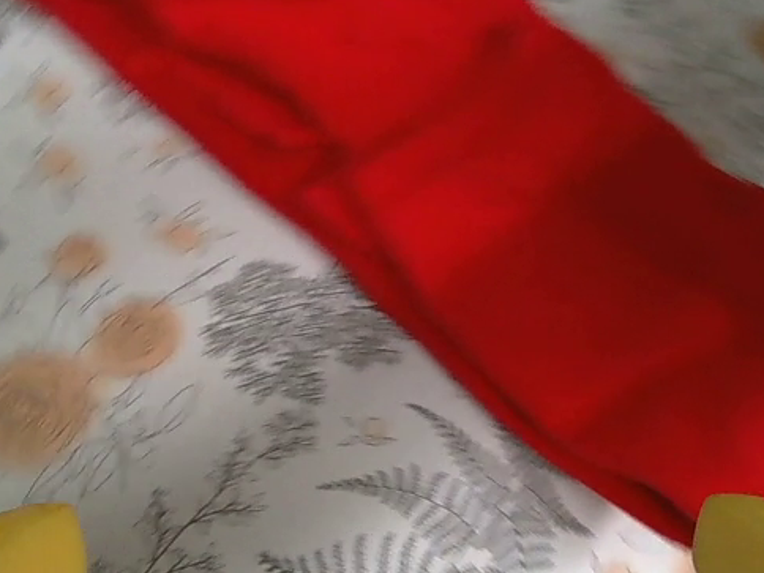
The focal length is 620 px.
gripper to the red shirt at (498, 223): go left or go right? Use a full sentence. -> With respect to the fingers, the red shirt at (498, 223) is located on the right.
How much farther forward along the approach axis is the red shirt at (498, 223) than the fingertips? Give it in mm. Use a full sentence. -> The fingertips would draw even with the red shirt at (498, 223) after a forward move of 168 mm.
